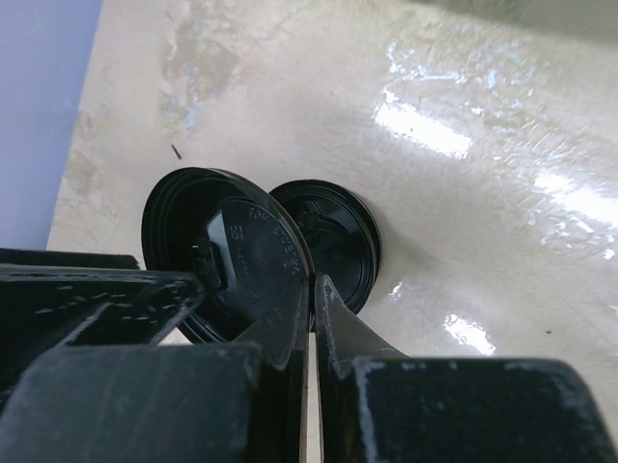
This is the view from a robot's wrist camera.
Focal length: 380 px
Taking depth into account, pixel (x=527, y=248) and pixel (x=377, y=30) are 16 centimeters apart.
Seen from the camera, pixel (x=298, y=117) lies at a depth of 27 centimeters.
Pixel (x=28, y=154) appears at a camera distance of 40 centimeters.
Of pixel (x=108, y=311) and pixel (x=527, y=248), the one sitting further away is pixel (x=527, y=248).
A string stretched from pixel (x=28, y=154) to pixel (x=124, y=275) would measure 37 centimeters.
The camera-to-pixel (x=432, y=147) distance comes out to 23 centimeters.
